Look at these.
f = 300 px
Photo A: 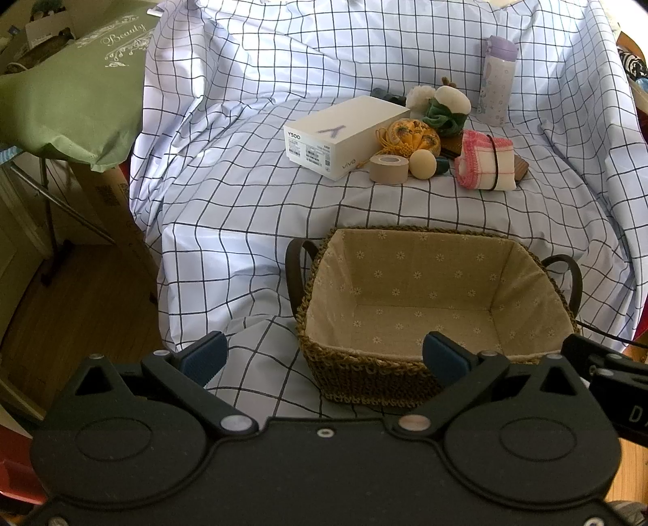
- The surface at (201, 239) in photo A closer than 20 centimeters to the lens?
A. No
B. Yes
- A.
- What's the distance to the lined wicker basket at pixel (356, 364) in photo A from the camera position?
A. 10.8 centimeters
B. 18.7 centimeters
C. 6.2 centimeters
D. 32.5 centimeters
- B.
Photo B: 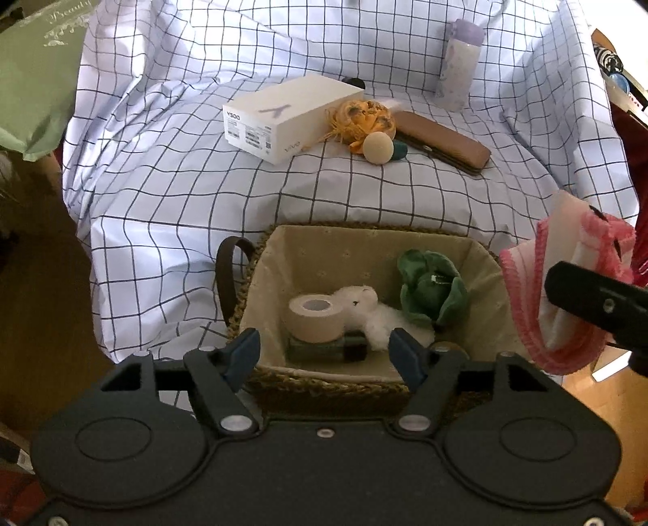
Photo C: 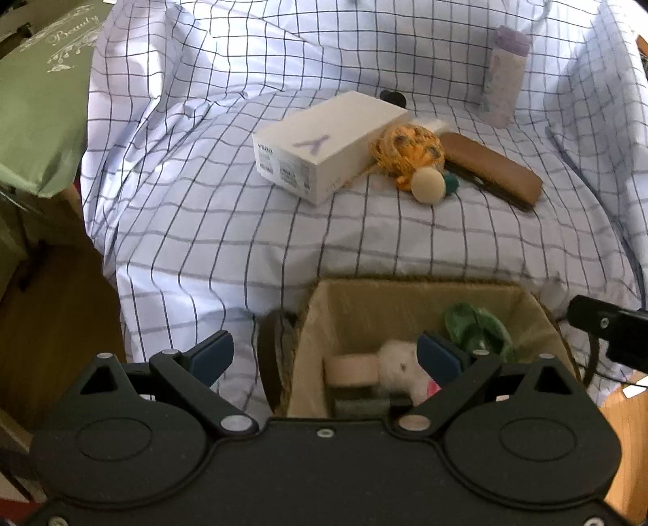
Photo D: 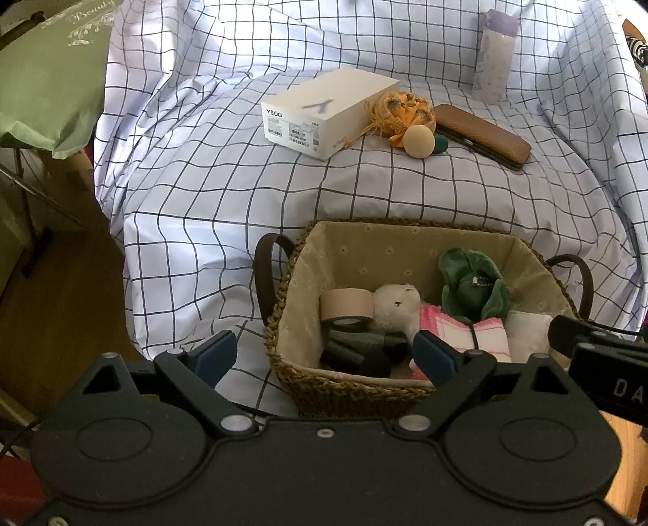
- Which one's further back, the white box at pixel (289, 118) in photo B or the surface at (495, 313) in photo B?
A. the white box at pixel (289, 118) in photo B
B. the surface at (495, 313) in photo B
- A.
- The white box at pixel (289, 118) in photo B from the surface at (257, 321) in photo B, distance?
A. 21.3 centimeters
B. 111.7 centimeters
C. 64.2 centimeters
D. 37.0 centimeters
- A.
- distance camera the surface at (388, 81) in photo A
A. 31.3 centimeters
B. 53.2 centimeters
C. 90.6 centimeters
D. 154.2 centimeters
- B.
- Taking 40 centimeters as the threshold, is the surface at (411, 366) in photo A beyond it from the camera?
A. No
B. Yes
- A.
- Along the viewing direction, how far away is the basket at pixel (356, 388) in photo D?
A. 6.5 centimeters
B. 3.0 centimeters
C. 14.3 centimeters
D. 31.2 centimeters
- C.
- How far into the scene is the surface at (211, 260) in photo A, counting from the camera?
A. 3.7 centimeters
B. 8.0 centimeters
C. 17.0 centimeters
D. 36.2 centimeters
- D.
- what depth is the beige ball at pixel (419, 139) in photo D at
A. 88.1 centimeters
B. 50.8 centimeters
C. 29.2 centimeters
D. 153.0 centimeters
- C.
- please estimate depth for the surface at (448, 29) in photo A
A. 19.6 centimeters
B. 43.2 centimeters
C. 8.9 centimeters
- B.
